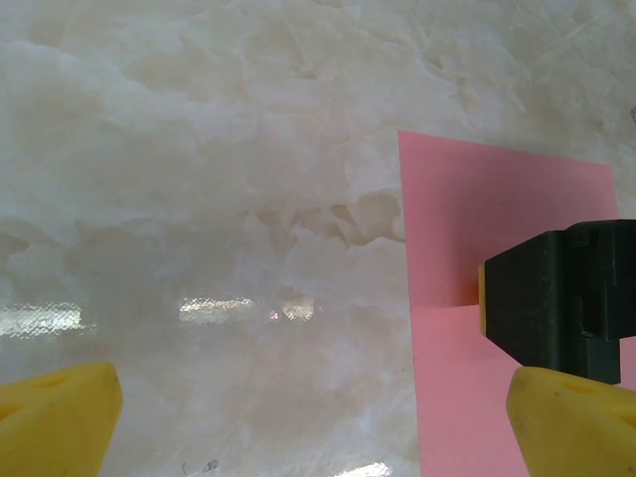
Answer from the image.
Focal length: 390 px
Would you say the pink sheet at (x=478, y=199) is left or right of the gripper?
right
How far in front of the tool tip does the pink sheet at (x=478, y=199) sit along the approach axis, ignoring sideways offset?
roughly 0.146 metres
